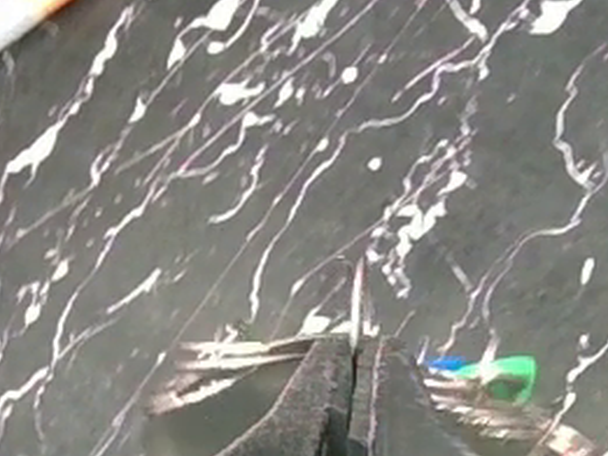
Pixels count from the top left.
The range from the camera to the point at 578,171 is 39 cm.
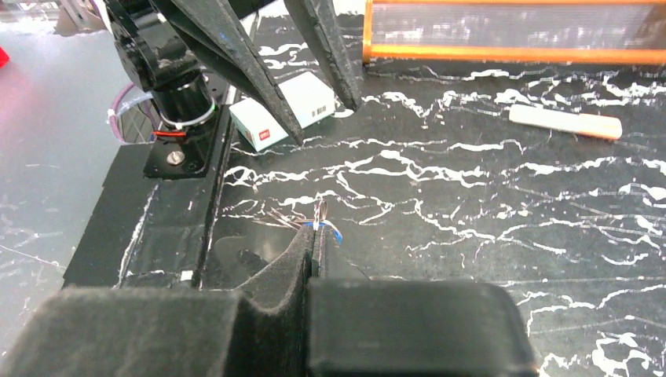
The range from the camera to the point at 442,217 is 33 cm.
